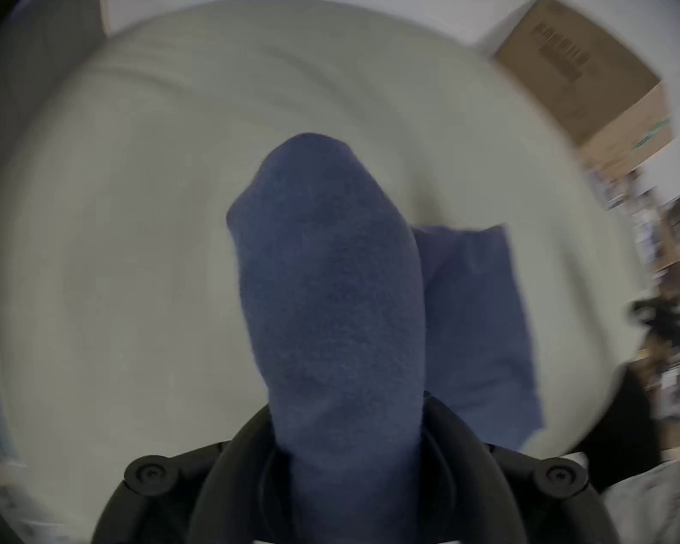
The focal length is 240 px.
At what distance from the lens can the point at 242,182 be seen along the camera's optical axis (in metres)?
0.177

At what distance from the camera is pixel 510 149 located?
0.289 m

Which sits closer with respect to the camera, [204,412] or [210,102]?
[204,412]

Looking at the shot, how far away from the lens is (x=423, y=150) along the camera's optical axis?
231 millimetres

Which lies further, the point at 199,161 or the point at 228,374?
the point at 199,161

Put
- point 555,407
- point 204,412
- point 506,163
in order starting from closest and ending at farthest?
point 204,412 → point 555,407 → point 506,163

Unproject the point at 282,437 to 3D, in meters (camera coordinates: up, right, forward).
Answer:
(-0.055, -0.020, 0.068)

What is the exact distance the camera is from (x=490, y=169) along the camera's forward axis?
0.826 feet

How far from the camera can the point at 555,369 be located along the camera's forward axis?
17.5cm

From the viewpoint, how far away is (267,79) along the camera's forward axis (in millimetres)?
227

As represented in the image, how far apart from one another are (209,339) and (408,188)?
7.86 inches

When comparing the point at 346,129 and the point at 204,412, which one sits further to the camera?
the point at 346,129

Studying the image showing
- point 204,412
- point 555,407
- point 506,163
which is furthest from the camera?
point 506,163

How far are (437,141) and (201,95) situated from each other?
0.923 ft

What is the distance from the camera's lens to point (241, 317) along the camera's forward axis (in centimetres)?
14.8

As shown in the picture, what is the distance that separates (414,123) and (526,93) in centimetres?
75.3

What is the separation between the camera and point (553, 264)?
223mm

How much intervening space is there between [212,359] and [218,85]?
0.966 feet

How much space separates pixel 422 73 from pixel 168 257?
0.456m

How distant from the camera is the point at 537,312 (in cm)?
19.3

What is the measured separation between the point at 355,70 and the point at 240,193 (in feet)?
0.867

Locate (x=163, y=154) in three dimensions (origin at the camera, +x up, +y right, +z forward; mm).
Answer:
(109, -165, 172)

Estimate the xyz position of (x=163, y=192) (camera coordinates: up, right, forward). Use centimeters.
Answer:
(6.6, -14.7, 16.2)
